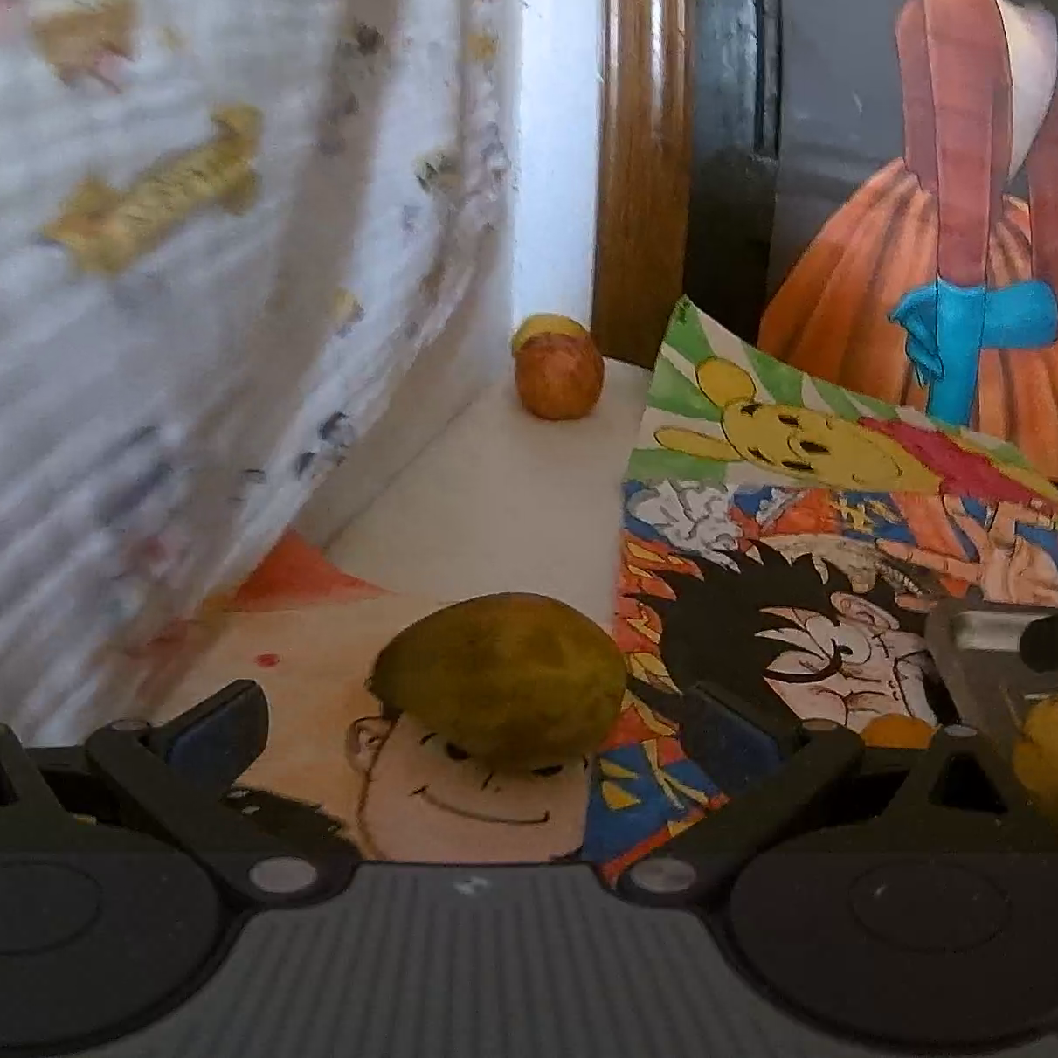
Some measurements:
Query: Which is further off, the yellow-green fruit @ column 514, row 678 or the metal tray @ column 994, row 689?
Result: The metal tray
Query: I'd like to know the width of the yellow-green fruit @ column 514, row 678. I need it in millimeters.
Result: 63 mm
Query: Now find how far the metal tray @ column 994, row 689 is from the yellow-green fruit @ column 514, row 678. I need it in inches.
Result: 8.5 in
